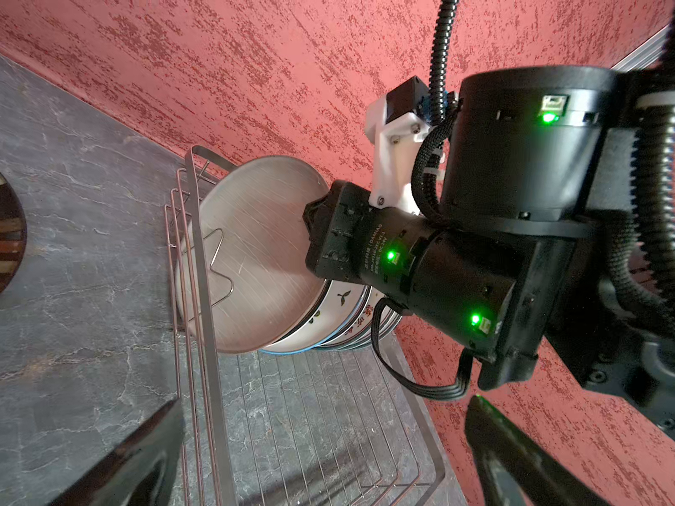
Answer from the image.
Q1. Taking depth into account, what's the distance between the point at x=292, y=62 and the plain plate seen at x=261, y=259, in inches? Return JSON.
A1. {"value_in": 13.1}

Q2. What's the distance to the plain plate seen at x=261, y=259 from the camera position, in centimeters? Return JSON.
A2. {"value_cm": 29.5}

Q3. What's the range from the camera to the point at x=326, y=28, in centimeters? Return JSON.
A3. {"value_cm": 43.3}

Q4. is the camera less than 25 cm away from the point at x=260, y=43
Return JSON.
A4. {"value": false}

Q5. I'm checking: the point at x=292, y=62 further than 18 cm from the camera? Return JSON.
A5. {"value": true}

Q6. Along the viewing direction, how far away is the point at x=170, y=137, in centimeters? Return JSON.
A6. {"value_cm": 48.2}

